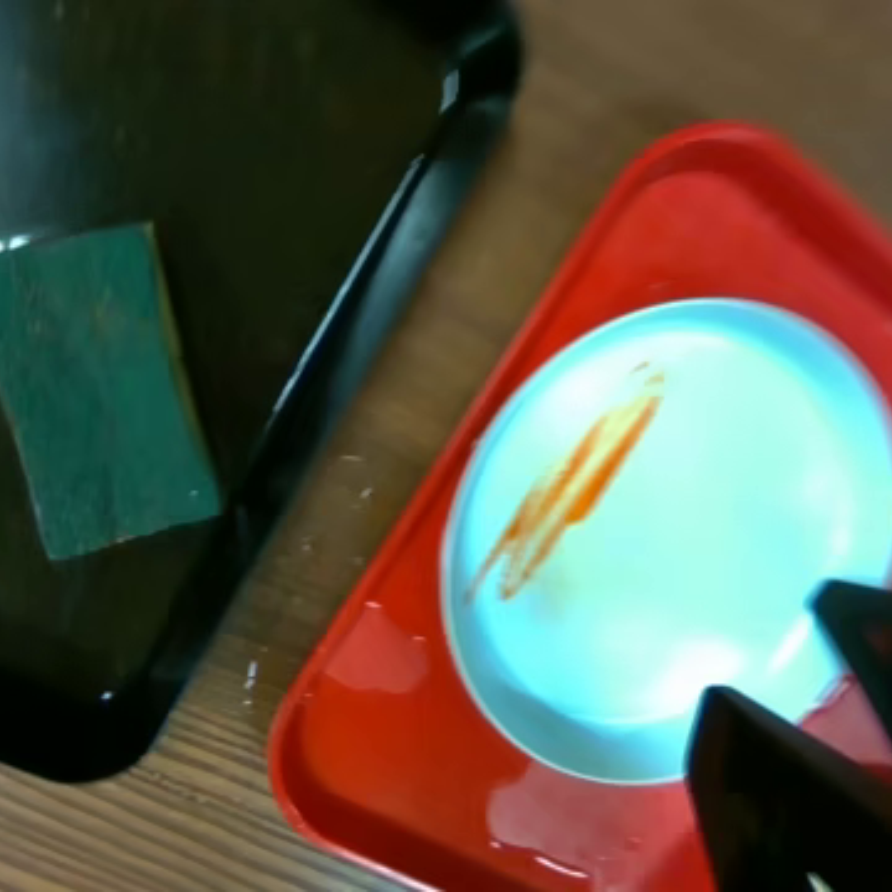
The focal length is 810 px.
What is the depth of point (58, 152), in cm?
24.7
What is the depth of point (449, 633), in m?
0.281
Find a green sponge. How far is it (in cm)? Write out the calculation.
Pixel: (65, 296)
Endpoints: (50, 241), (127, 538)
Apparent size = sqrt((127 - 50)**2 + (538 - 241)**2) = 307 px
Real size ~ 8.9 cm
Depth = focal length * real size / apparent size = 810 * 8.9 / 307 = 23.5 cm
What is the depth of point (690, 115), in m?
0.286
